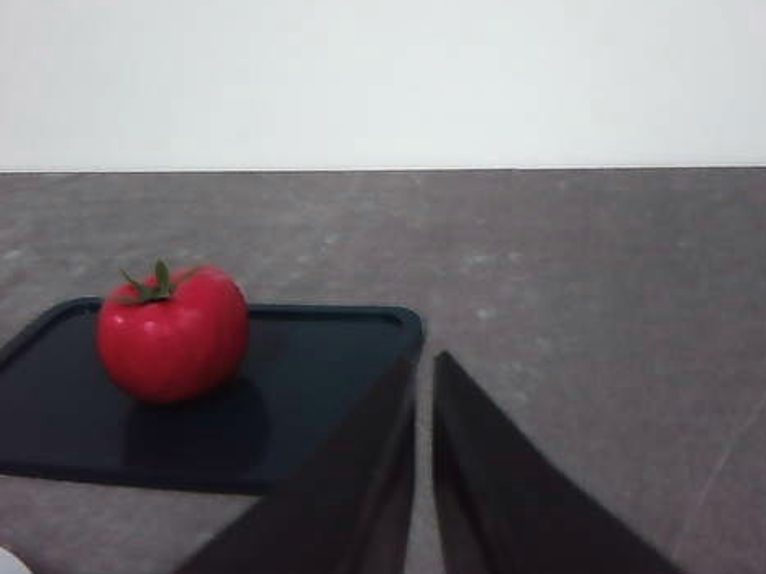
Could you tell me the width of the tomato? Use millimeters. Answer in JSON.
=> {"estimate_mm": 78}
Say how far the tomato at column 171, row 330 is from the dark tray at column 40, row 412. Use millimeters. Answer in JSON.
=> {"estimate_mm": 103}
